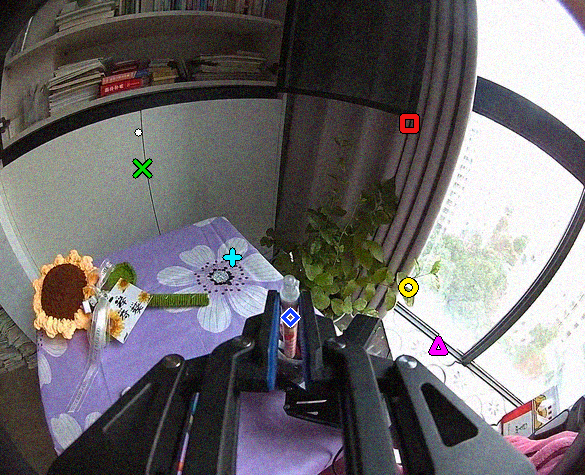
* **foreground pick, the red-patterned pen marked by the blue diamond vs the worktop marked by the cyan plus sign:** the red-patterned pen
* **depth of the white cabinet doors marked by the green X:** 57.4 cm
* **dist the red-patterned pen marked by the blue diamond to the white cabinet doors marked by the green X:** 69.0 cm
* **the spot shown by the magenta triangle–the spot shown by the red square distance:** 102.3 cm
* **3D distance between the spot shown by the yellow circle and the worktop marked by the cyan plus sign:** 58.0 cm
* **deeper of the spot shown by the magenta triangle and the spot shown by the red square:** the spot shown by the magenta triangle
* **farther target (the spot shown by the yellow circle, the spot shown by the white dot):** the spot shown by the yellow circle
